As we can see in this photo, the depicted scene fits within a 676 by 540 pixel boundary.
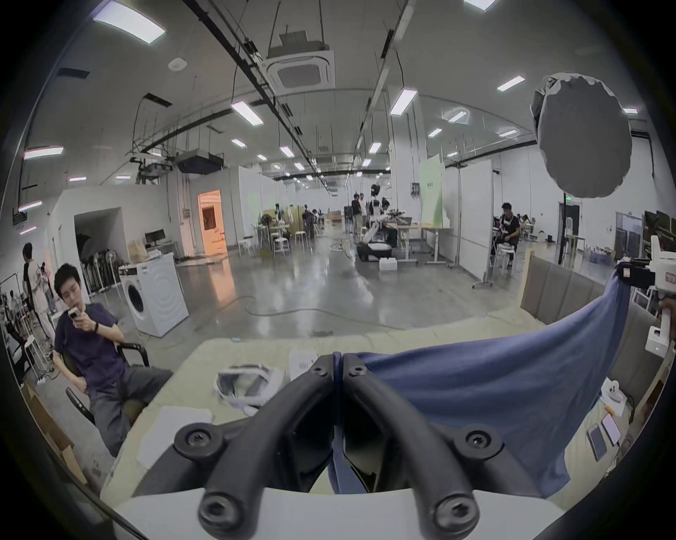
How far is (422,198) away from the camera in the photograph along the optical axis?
401.2 centimetres

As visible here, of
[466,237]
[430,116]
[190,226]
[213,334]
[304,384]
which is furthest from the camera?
[190,226]

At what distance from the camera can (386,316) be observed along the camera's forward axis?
2.002 m

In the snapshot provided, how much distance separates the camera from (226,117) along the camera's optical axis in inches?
164.00

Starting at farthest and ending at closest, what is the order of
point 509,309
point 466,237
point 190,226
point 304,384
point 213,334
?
1. point 190,226
2. point 466,237
3. point 213,334
4. point 509,309
5. point 304,384

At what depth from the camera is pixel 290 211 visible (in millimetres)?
6135

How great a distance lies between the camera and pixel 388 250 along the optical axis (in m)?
3.764

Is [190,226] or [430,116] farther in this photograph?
[190,226]

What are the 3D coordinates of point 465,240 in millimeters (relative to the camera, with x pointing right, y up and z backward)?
(2133, 506, -2902)

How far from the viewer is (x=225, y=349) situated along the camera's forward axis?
86.6 centimetres

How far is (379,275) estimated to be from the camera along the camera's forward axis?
10.689ft

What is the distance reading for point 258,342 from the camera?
0.937m

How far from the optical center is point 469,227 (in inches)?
106.46

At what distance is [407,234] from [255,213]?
5159 millimetres

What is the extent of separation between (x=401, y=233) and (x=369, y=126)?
4.144 m

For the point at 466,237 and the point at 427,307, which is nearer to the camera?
the point at 427,307

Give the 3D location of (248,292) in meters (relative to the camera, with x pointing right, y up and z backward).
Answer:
(-1.386, -0.335, -2.867)

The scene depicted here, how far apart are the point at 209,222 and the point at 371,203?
227.04 inches

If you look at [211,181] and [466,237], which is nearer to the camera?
[466,237]

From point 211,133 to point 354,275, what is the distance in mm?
6288

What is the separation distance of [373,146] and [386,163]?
31.66 inches

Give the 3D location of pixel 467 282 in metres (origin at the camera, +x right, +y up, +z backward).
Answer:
(1.939, -0.179, -2.609)

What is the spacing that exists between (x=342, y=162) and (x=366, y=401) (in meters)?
7.878
